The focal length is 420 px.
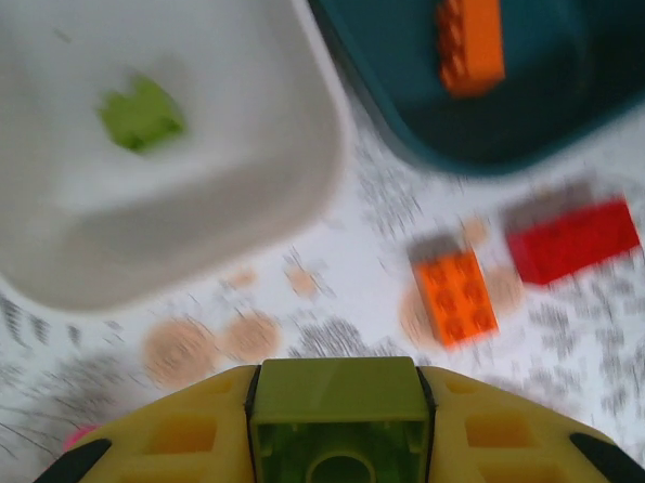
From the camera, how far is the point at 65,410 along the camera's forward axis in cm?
23.6

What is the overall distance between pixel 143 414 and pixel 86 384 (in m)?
0.200

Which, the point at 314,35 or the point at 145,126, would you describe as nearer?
the point at 314,35

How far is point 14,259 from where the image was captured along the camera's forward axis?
177mm

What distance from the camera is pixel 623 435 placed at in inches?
9.93

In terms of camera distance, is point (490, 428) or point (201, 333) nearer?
point (490, 428)

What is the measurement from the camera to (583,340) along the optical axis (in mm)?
251

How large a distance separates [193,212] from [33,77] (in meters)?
0.113

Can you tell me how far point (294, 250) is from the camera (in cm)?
24.1

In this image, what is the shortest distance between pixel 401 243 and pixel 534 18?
15.6cm

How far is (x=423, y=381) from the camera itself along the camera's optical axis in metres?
0.082

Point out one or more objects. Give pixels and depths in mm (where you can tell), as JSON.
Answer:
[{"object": "teal tray", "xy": [403, 121]}, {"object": "orange brick", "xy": [471, 31], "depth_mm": 211}, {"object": "white tray", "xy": [253, 192], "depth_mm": 235}, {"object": "green brick", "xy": [338, 431], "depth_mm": 70}]

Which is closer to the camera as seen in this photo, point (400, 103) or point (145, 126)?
point (145, 126)

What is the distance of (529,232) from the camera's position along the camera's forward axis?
22.6cm

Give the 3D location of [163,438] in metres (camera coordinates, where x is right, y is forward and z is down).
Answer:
(-0.025, 0.066, 0.030)

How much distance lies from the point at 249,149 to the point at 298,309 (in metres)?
0.094

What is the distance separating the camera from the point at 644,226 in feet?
0.828

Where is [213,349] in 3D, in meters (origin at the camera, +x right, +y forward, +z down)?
(-0.062, 0.239, 0.061)
